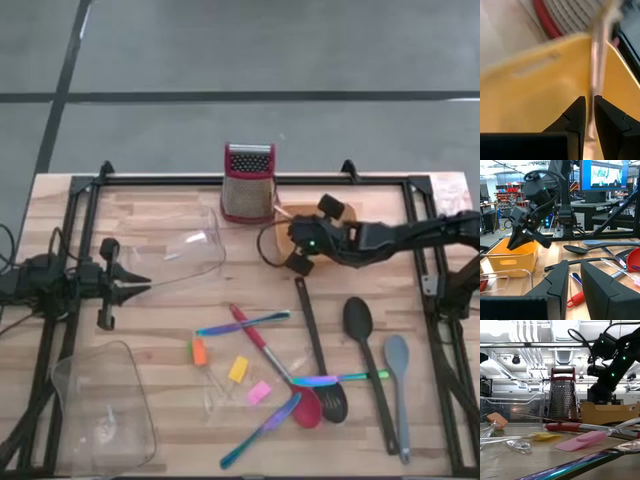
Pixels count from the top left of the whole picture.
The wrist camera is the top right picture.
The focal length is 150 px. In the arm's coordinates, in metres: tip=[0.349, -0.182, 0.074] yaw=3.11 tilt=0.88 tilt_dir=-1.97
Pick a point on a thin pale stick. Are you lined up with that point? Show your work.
Thin pale stick: at (598, 53)
Where the gripper would land if lowered vertically: (563, 119)
Error right in the image ≈ 0.007 m
Error up in the image ≈ 0.048 m
Image right, in the arm's axes = (cos(yaw), sin(yaw)) = (cos(3.11), sin(3.11)) = (-1.000, 0.032)
Image up, in the arm's axes = (-sin(yaw), cos(yaw)) = (-0.032, -1.000)
Move = error right × image right + error up × image up = 0.007 × (-1.000, 0.032) + 0.048 × (-0.032, -1.000) = (-0.009, -0.048) m
Goal = tip + move = (0.349, -0.182) + (-0.009, -0.048) = (0.340, -0.230) m
Distance to move = √((-0.009)² + (-0.048)²) = 0.049 m
Lined up (within 0.02 m)? 0.049 ≥ 0.02, so no
